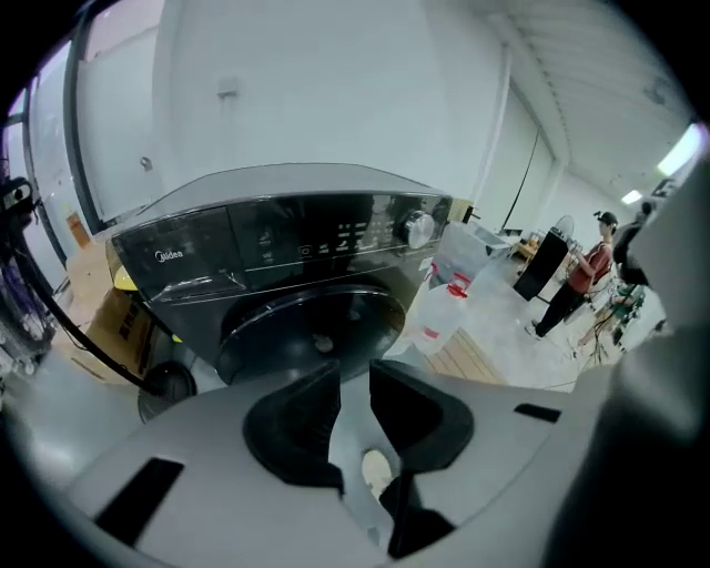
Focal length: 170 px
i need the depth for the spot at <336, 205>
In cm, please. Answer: 20.0 cm, roughly.
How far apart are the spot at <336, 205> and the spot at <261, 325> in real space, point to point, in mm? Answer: ~211 mm
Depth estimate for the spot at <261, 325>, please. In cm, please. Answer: I'd estimate 24.0 cm.
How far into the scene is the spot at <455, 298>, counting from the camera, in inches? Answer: Its depth is about 30.1 in.
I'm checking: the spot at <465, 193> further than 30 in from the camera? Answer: yes
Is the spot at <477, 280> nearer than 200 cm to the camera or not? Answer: yes
